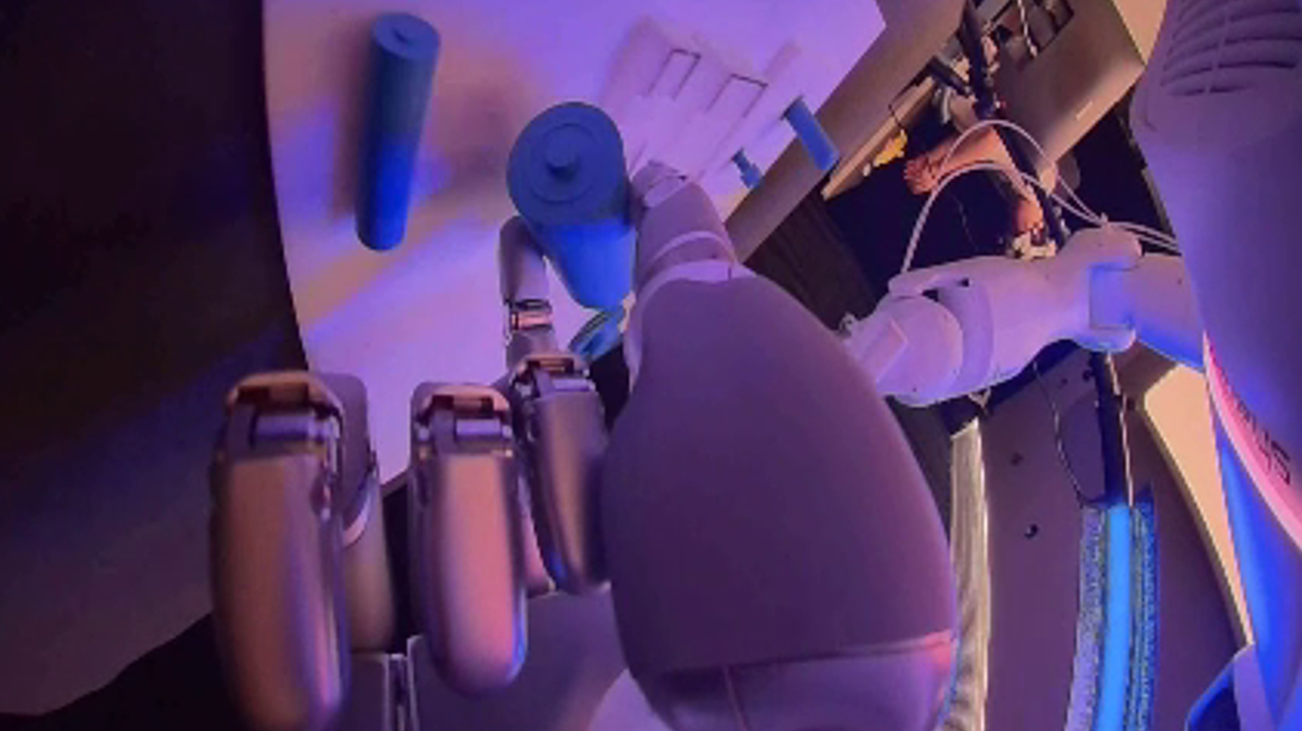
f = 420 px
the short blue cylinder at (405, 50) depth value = 0.065 m.
